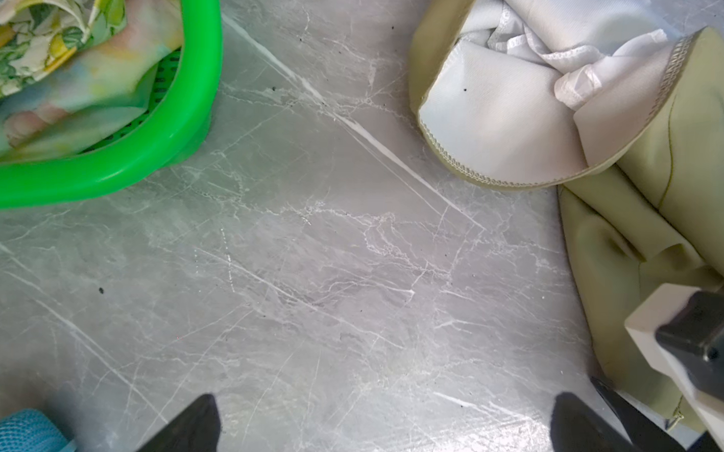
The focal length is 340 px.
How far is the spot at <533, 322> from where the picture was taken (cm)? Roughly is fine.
Approximately 25cm.
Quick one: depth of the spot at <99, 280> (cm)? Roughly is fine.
Approximately 23cm.
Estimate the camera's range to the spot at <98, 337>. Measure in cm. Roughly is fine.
Approximately 23cm.
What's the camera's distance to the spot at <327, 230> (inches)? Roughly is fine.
Approximately 10in.
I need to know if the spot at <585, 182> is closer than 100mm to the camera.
No.
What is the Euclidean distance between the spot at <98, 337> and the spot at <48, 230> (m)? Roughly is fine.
Approximately 0.07m.
